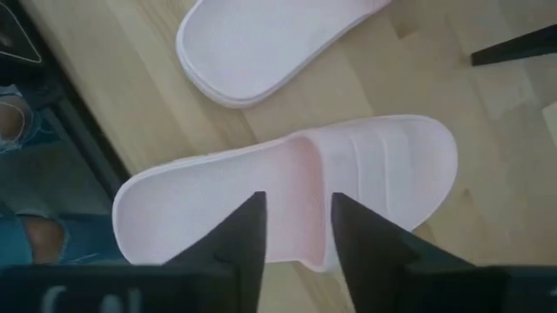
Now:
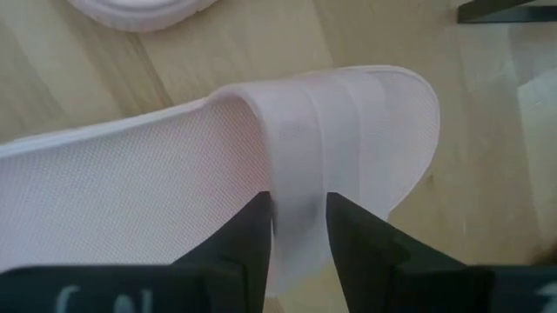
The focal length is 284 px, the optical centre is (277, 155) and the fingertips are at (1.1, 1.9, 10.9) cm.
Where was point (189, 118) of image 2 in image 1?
[273, 150]
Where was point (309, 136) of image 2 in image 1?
[350, 164]
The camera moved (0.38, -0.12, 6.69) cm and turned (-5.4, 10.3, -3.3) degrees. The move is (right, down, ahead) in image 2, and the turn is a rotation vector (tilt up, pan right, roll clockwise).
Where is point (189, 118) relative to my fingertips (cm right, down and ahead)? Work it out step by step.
In image 1: (273, 150)
Lens distortion: small
Without the rotation = (273, 150) rotated by (5.4, -10.3, 3.3) degrees = (222, 121)
Disparity in x = 222 - 189 = 33 px
Pixels from centre = 222 - 277 = -55 px
Depth = (focal length × move right - pixels from centre × move ahead) / disparity = (284 × 0.38 - (-55) × 6.69) / 33 = (107.92 - (-367.95)) / 33 = 475.87 / 33 = 14.4 cm
Right of the camera = (x - centre x) × depth / focal length = (189 - 277) × 14.4 / 284 = -4.5 cm
Down from the camera = (y - centre y) × depth / focal length = (118 - 155) × 14.4 / 284 = -1.9 cm
From the fingertips = (right, down, depth) - fingertips = (-4.5, -1.9, 14.4) - (1.1, 1.9, 10.9) = (-5.6, -3.8, 3.5) cm
Would the fingertips close on that exact spot? no
